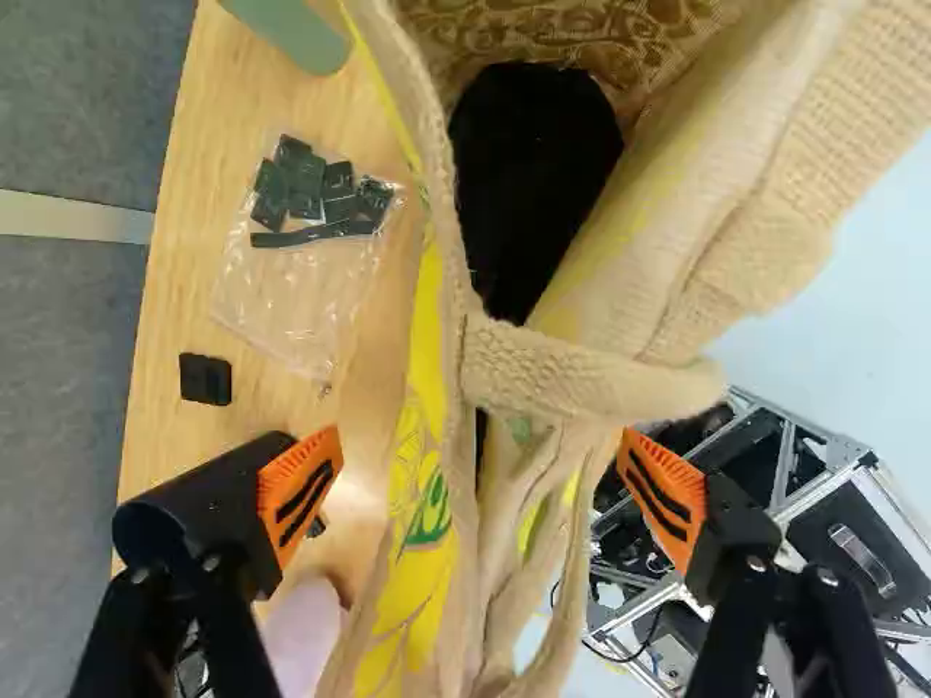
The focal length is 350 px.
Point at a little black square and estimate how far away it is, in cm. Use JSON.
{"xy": [205, 380], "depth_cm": 42.4}
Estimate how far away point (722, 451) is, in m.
0.756
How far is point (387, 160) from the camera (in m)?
0.357
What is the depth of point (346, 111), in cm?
35.2
